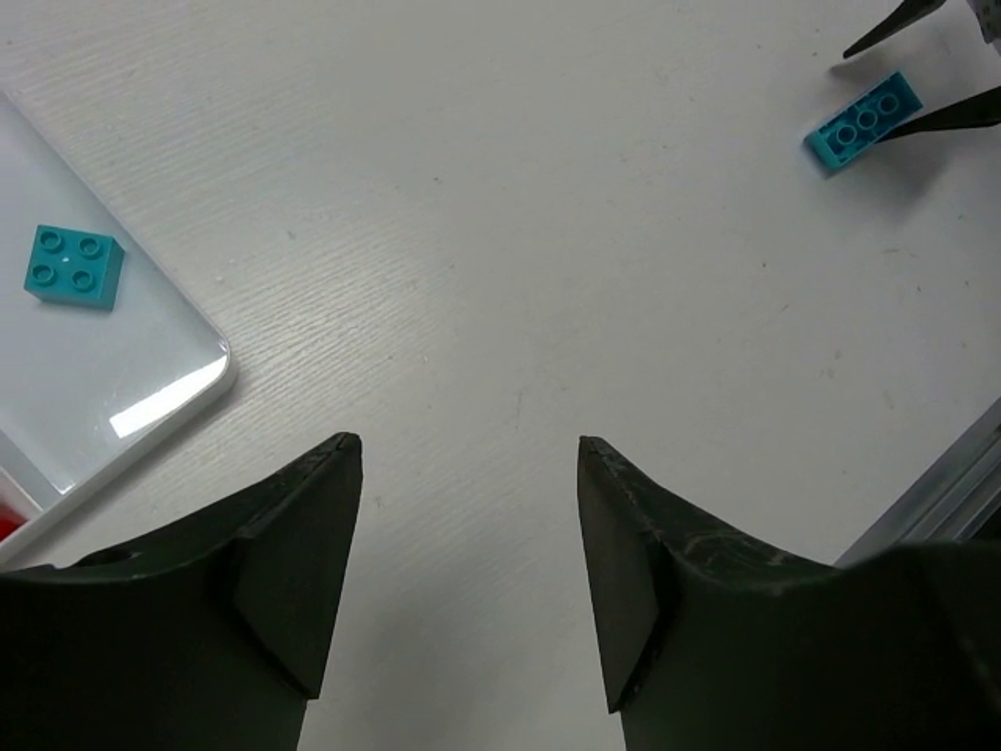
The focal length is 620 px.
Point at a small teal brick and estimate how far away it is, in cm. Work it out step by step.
Location: (74, 269)
Edges: (67, 304), (81, 232)
Apparent size = √((81 - 67)² + (304 - 232)²) = 73 px
True size ≈ 3.4 cm
Depth = focal length · true size / apparent size = 620 · 3.4 / 73 = 28.9 cm
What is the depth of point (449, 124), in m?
0.370
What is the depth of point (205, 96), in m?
0.331
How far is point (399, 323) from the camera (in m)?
0.343
